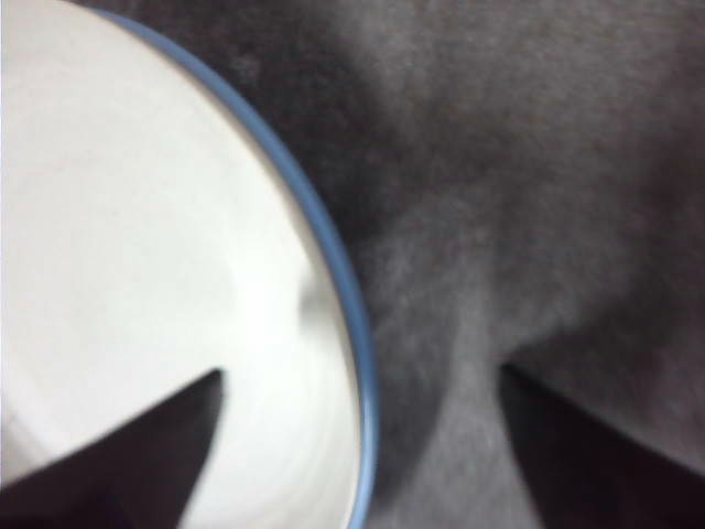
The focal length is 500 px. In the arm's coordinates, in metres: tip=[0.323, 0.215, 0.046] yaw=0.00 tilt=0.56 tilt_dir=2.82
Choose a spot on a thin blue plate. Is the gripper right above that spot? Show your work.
Thin blue plate: pixel (314, 209)
Spot straight below the gripper: (365, 382)
Offset right in the picture ≈ -0.013 m
Offset up in the picture ≈ 0.042 m
Picture right, in the arm's axes = (cos(yaw), sin(yaw)) = (cos(0.00), sin(0.00)) = (1.000, 0.000)
Picture up, in the arm's axes = (-sin(yaw), cos(yaw)) = (0.000, 1.000)
Move = offset right * picture right + offset up * picture up = -0.013 * (1.000, 0.000) + 0.042 * (0.000, 1.000) = (-0.013, 0.042) m
Target = tip + move = (0.323, 0.215) + (-0.013, 0.042) = (0.310, 0.257) m
Length of the move = sqrt((-0.013)^2 + 0.042^2) = 0.044 m
Lined up (within 0.02 m)? 0.044 >= 0.02, so no
